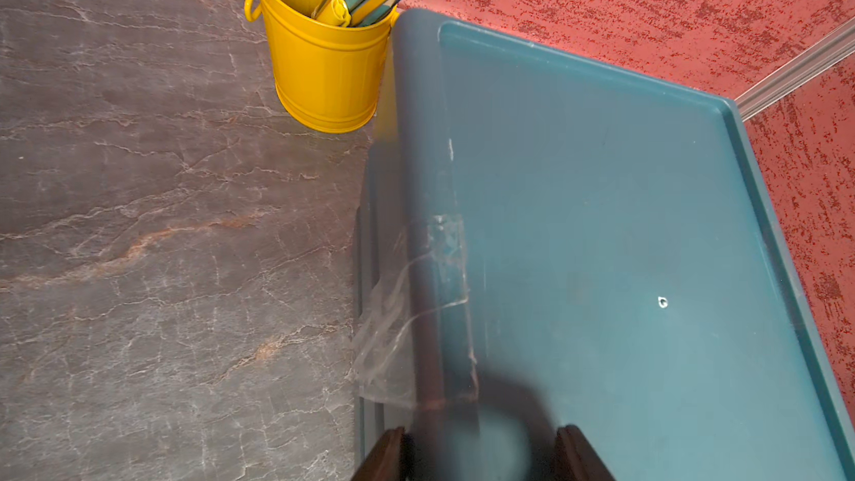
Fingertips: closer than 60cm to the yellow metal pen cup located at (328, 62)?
yes
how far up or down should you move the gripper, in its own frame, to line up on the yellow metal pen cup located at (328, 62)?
up: 8.8cm
